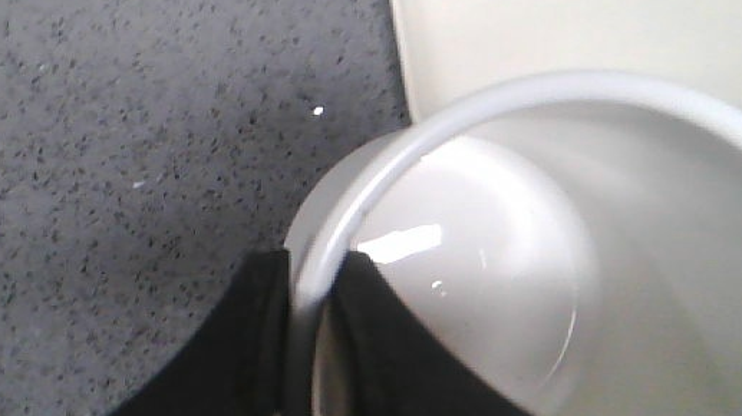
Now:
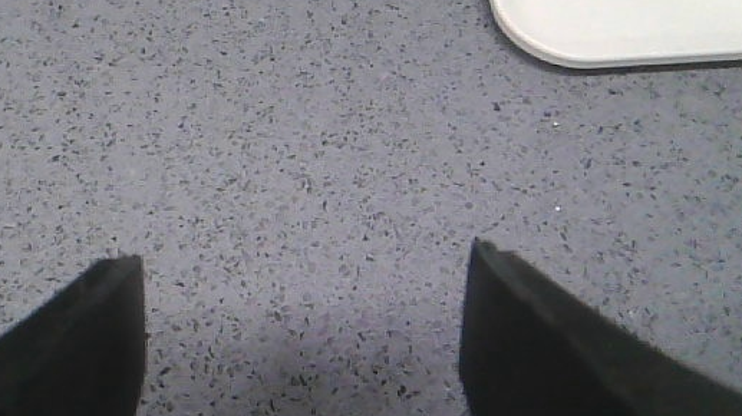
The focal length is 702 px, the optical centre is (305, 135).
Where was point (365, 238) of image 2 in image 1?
hidden
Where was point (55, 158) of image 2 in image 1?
out of view
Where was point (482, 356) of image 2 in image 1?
on the gripper
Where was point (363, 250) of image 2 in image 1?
hidden
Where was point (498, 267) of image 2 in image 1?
on the gripper
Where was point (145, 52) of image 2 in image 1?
[38, 178]
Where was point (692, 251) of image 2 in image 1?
hidden
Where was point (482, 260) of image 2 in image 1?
on the gripper
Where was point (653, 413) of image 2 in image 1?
on the gripper
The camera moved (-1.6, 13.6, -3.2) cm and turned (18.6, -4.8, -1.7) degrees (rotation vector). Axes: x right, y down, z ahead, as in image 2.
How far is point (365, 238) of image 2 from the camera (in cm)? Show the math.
Same point in image 1: hidden, so can't triangulate
Estimated depth ≈ 25.3 cm
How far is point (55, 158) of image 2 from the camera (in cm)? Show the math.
Same point in image 1: out of view, so can't triangulate
Estimated depth ≈ 26.5 cm
